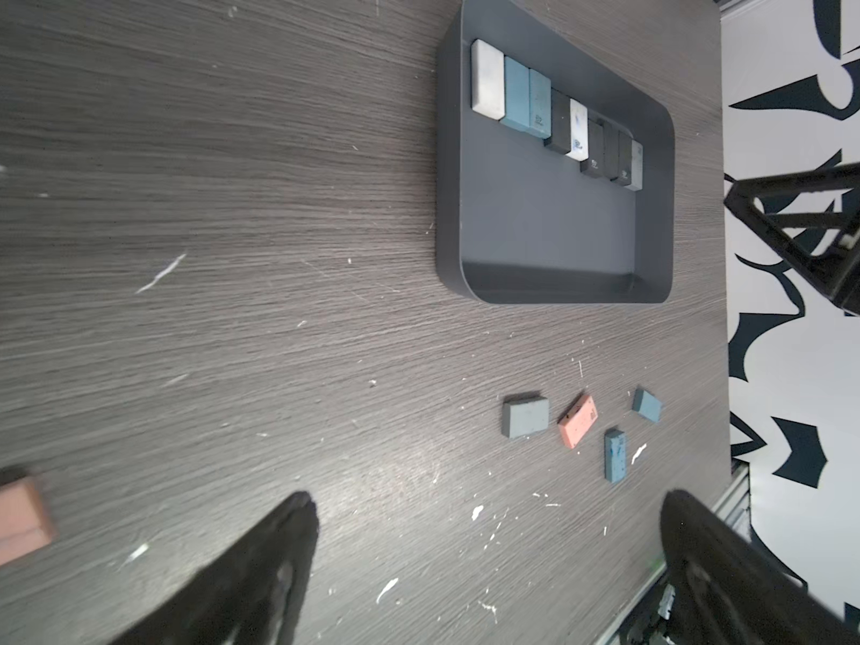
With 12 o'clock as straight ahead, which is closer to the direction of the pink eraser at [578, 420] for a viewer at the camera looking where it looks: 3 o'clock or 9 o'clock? 3 o'clock
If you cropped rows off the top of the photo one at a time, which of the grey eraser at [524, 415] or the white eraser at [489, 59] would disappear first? the white eraser
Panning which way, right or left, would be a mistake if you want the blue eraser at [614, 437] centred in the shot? left
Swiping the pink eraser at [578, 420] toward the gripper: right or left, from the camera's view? left
